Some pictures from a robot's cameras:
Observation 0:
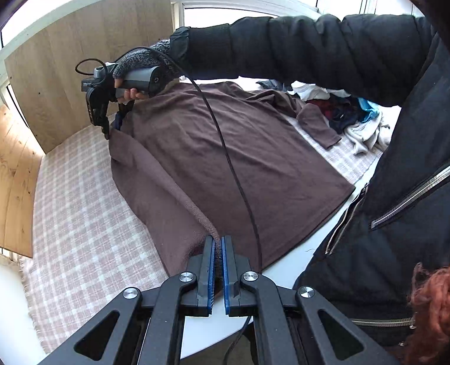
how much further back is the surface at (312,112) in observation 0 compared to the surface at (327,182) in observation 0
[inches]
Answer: 5.0
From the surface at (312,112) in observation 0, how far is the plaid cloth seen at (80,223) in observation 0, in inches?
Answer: 29.3
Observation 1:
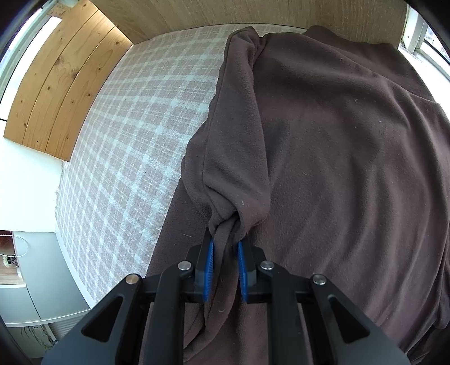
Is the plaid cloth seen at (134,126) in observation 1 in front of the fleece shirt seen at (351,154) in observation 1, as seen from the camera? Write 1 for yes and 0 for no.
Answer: 0
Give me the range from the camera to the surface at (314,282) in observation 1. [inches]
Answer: 2.5
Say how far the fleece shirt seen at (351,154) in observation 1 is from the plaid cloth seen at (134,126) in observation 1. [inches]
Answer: 10.5
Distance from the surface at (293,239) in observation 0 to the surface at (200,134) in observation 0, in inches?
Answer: 13.2
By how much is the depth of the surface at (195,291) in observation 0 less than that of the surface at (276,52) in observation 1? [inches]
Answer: 2.8
